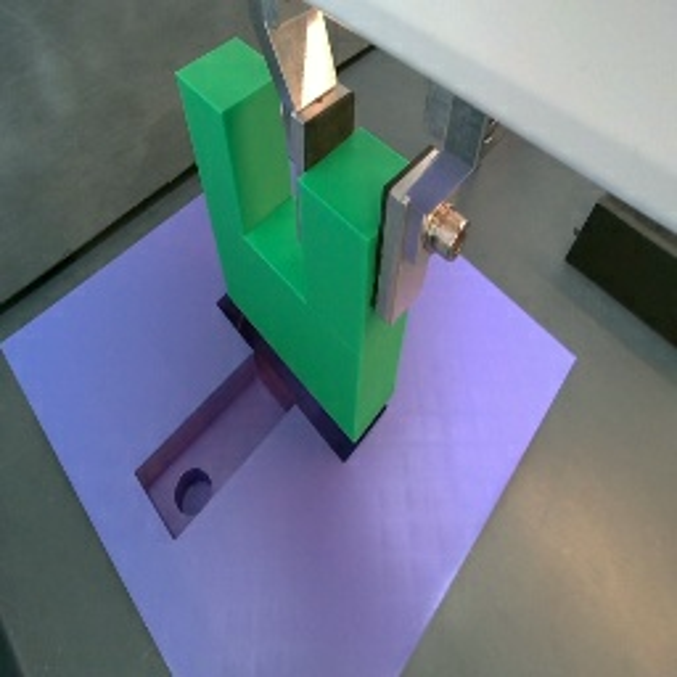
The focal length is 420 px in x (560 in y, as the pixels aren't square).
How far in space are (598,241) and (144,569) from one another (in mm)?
347

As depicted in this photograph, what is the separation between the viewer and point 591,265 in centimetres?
33.0

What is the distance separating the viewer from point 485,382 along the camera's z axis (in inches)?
8.95

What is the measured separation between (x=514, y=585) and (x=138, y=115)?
1.208 ft

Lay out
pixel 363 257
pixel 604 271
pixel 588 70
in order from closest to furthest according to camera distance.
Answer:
1. pixel 588 70
2. pixel 363 257
3. pixel 604 271

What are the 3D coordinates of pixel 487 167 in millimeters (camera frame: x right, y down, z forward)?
(150, -124, 392)

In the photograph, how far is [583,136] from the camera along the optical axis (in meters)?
0.062

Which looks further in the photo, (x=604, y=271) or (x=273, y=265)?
(x=604, y=271)

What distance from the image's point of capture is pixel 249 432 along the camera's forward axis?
0.230 meters

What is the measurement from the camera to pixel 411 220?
0.112m

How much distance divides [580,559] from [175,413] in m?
0.238

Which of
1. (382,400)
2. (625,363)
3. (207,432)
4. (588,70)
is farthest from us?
(625,363)

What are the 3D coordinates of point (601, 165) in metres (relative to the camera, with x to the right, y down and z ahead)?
(0.041, -0.020, 0.062)

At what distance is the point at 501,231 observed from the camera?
355mm

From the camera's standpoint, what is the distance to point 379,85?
17.35 inches

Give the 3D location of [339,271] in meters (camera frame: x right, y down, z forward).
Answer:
(0.003, -0.018, 0.138)

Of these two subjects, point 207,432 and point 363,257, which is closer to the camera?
point 363,257

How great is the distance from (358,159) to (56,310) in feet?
0.629

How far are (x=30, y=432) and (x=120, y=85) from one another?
206mm

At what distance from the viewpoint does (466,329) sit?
24.2cm

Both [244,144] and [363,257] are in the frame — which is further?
[244,144]

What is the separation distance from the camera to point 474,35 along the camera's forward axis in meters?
0.066

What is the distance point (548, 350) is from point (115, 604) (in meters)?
0.263
